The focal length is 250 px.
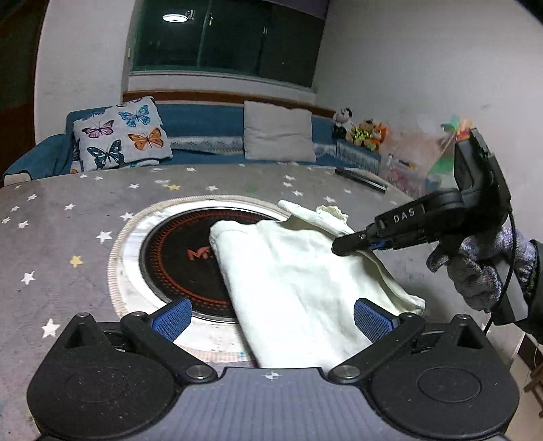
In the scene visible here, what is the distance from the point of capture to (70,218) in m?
0.310

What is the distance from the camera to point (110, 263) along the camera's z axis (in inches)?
10.22

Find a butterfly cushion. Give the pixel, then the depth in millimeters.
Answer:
(122, 134), 1233 millimeters

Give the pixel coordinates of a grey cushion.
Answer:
[278, 130]

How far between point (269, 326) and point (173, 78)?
8.120 ft

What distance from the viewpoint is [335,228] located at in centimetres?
26.3

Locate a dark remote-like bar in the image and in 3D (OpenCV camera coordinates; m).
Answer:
[359,178], at (0.249, -0.173, 0.681)

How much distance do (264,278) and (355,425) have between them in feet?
0.700

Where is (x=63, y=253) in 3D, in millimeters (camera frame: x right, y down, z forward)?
(-276, 21, 247)

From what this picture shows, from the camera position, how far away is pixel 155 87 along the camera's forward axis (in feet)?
6.077

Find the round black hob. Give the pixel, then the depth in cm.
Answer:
(183,261), 29.7 cm

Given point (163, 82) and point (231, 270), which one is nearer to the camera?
point (231, 270)

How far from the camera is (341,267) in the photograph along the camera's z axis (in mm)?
242

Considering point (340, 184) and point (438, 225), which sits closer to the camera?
point (438, 225)

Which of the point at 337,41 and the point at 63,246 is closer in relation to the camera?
the point at 63,246

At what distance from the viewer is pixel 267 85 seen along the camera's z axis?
2306 millimetres

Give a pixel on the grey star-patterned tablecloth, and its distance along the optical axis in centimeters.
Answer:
[67,230], 28.5 centimeters

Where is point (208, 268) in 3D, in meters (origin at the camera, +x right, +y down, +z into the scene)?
(-0.078, 0.036, 0.296)

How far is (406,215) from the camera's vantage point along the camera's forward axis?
0.611ft

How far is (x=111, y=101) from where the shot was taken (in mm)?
1382

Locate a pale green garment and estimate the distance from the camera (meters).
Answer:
(295,278), 0.249 meters

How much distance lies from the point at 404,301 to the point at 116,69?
6.846 feet

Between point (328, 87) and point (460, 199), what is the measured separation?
2.787m
